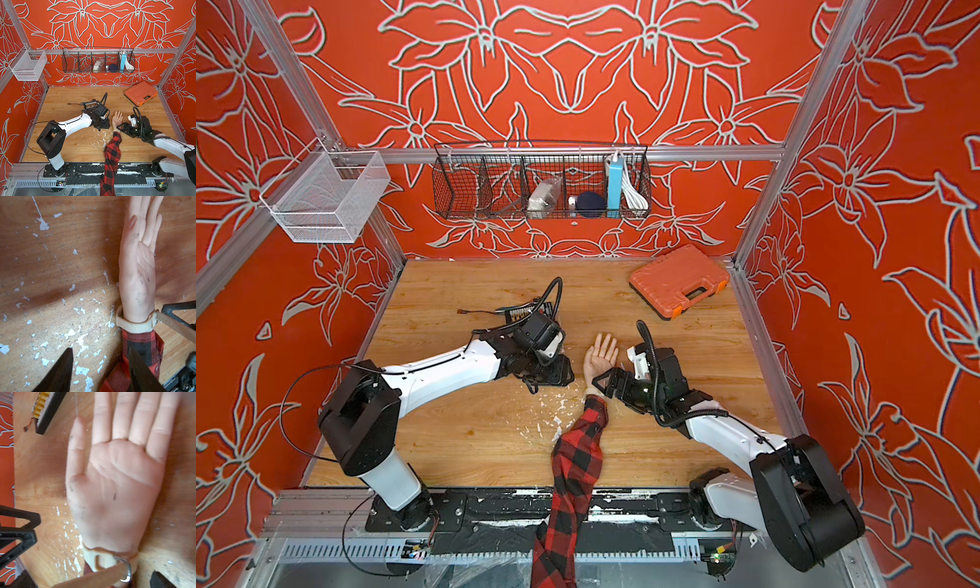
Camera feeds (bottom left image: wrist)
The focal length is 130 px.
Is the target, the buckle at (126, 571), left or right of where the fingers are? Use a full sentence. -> To bring the tool in line with the buckle at (126, 571), nudge it right.
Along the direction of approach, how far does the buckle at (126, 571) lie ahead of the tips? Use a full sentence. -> Along where the gripper points, the separation between its tips and the buckle at (126, 571) is 14 millimeters.
